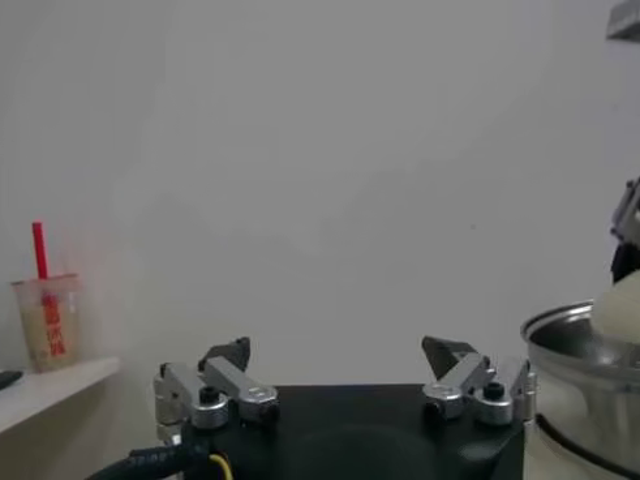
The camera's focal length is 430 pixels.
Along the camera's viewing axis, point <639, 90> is 60.9 centimetres out.
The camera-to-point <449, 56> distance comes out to 63.6 centimetres.
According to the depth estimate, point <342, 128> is 65.3 centimetres from the camera.
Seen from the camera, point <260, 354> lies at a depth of 66.8 centimetres.
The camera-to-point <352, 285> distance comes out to 65.3 centimetres.
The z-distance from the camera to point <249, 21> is 66.6 centimetres.
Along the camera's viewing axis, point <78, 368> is 64.7 centimetres out.
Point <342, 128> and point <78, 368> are 54.6 centimetres apart.
